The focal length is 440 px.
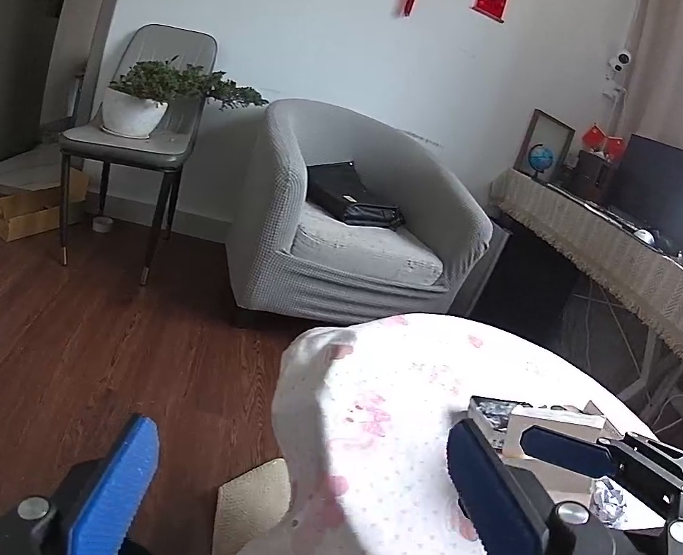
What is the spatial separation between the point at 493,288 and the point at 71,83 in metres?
2.69

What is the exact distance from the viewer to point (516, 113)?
5.681 feet

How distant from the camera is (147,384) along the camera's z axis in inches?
37.67

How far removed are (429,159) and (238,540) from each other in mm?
1350

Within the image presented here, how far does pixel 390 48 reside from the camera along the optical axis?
1.56m

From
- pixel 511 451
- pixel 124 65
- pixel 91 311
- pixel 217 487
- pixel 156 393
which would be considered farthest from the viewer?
pixel 124 65

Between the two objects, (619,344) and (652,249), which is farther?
(619,344)

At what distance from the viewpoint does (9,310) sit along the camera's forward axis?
3.157 feet

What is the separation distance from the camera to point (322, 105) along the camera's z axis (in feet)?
5.04

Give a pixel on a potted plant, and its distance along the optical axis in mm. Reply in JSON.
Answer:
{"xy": [139, 108], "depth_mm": 1198}

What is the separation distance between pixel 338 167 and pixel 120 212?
939 mm

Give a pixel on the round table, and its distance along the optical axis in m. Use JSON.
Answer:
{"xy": [374, 544], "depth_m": 0.222}

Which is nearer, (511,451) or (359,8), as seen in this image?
(511,451)

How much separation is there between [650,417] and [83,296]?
6.050ft

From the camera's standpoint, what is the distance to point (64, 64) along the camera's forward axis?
2097 millimetres

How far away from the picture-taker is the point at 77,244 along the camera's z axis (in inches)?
55.32

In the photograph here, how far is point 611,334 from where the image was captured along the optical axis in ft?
5.12

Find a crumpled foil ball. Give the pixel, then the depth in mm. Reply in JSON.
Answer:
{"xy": [611, 502], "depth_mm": 279}

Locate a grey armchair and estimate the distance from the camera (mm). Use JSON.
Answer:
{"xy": [363, 246], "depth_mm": 1217}

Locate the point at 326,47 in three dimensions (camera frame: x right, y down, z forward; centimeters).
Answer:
(-4.1, -89.2, 152.6)

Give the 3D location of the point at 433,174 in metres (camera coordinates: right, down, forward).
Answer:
(0.324, -0.359, 1.475)
